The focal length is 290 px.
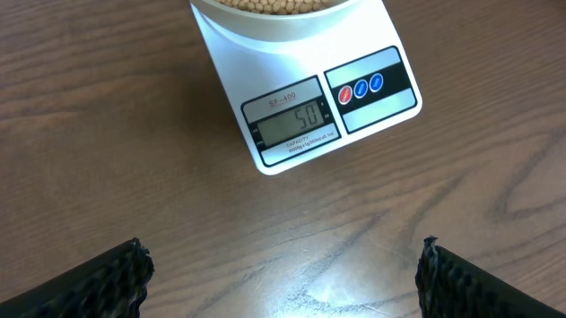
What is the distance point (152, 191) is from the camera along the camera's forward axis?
24.1cm

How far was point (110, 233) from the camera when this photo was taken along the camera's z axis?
0.24 metres

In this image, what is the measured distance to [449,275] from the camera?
0.272 feet

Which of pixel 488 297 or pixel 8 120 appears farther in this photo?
pixel 8 120

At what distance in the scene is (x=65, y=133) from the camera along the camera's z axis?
0.794 feet

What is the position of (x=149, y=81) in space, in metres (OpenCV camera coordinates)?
(-0.114, -0.067, 0.249)

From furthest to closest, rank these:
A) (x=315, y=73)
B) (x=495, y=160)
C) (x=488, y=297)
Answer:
(x=495, y=160)
(x=315, y=73)
(x=488, y=297)

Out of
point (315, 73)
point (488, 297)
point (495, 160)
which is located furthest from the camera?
point (495, 160)

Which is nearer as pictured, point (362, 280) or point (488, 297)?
point (488, 297)

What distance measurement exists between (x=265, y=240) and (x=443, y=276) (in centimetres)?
17.1

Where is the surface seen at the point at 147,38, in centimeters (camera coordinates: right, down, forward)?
(-11.8, -10.4, 25.3)

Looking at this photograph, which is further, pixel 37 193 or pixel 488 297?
pixel 37 193

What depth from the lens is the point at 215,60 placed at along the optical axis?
0.23 meters

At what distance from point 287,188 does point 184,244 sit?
0.314 ft

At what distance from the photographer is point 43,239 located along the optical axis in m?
0.23

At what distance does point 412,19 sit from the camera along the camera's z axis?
0.27m

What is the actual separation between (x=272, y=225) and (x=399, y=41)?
0.19m

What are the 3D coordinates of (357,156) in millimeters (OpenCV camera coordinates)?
(64, -2, 251)

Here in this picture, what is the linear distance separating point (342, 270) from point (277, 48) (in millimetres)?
189

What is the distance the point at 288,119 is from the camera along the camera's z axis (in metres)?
0.23

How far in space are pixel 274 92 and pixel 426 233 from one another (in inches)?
6.92

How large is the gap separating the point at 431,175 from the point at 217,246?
0.19 m

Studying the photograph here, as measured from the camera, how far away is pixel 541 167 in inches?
10.14
